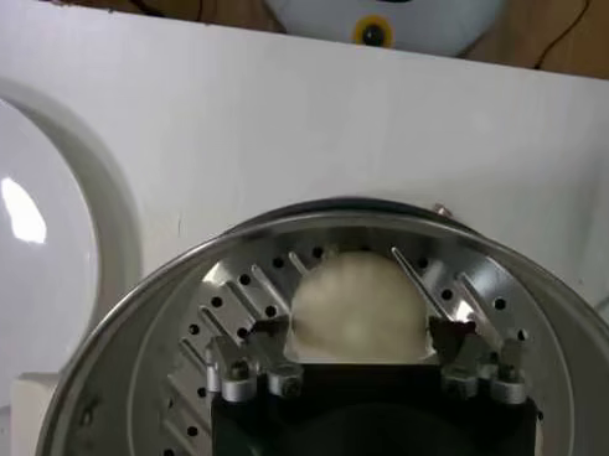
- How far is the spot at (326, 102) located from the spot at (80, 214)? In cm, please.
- 24.7 cm
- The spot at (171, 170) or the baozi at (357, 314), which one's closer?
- The baozi at (357, 314) is closest.
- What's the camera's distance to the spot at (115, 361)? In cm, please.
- The depth is 22.7 cm.
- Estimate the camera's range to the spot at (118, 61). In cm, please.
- I'd estimate 39.1 cm.
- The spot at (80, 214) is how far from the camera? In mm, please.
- 391 mm or so.
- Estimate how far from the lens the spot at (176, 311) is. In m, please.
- 0.253 m.
